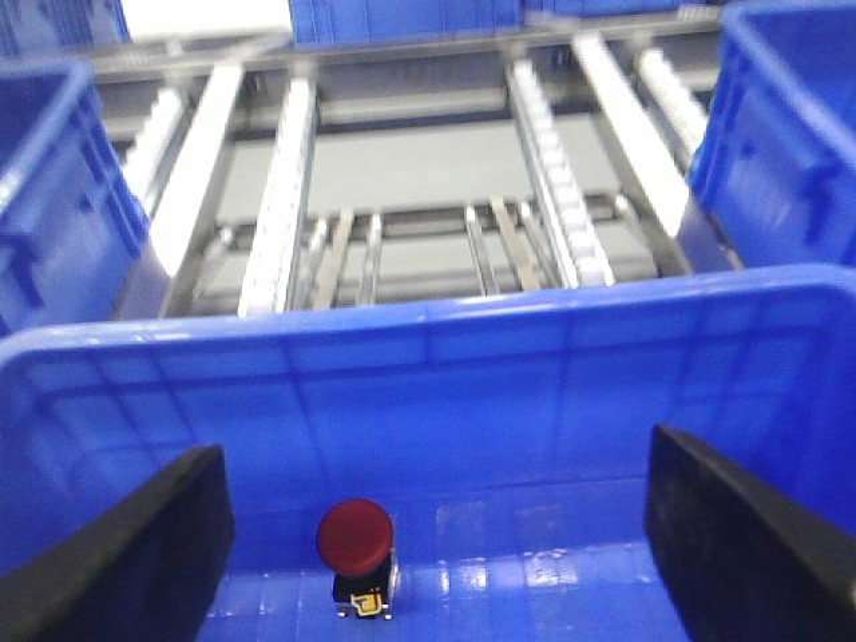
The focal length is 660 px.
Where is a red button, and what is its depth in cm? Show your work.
Position in the image: (355, 531)
Opposite edges: (317, 537), (392, 537)
Apparent size = 392 - 317 = 75 px
Actual size: about 3.8 cm
Depth = focal length * actual size / apparent size = 660 * 3.8 / 75 = 33.4 cm
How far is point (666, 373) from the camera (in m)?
0.353
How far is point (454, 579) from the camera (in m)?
0.389
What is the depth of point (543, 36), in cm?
92.8
